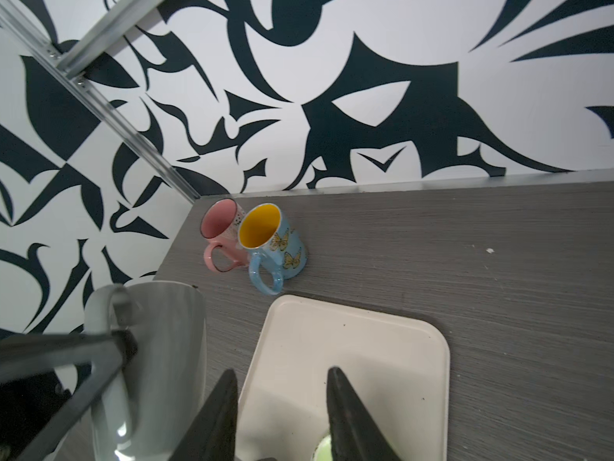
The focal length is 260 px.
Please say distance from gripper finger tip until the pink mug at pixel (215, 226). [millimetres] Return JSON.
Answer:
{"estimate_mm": 448}
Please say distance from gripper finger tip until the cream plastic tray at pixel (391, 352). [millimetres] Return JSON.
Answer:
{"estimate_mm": 306}
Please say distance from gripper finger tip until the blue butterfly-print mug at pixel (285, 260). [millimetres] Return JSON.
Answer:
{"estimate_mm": 348}
